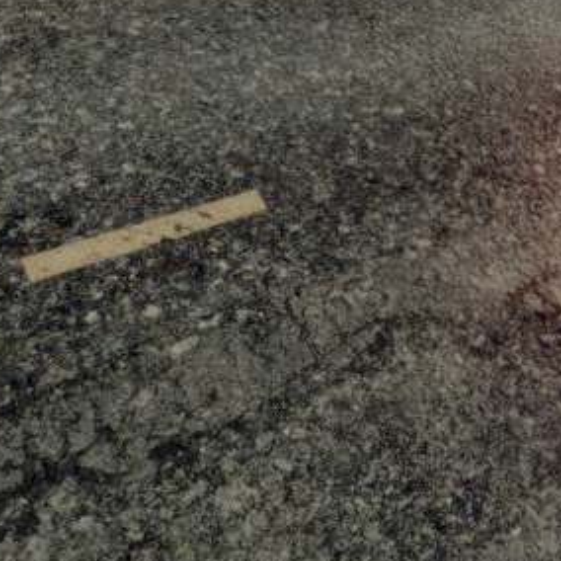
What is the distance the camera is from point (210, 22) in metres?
5.23

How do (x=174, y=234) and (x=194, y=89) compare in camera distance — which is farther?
(x=194, y=89)

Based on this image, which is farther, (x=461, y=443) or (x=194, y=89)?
(x=194, y=89)

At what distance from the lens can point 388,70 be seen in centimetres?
532

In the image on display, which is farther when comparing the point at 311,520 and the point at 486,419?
the point at 486,419

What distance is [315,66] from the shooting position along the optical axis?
5.17 m

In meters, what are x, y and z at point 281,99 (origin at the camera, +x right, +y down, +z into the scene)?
(0.04, -1.37, 4.87)

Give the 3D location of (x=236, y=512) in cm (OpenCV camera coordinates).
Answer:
(-21, 117, 321)

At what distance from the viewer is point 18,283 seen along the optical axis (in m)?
3.66

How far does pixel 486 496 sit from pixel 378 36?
3987mm

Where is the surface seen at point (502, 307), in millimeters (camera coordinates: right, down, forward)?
(1542, 185, 4193)

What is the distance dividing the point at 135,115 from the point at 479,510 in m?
3.38

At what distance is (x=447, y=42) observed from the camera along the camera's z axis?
572 cm

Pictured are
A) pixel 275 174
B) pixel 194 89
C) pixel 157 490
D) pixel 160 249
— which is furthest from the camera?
pixel 194 89

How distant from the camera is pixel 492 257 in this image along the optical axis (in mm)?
4410

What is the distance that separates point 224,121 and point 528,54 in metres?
3.22

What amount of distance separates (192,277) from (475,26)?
400cm

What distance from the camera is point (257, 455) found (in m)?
3.38

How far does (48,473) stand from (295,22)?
13.3ft

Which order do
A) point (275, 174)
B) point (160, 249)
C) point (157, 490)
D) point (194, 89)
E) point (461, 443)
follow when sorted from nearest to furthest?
1. point (157, 490)
2. point (461, 443)
3. point (160, 249)
4. point (275, 174)
5. point (194, 89)

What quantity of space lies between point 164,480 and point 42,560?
2.02 ft

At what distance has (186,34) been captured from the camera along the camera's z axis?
5094 millimetres

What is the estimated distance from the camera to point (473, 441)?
12.0 feet
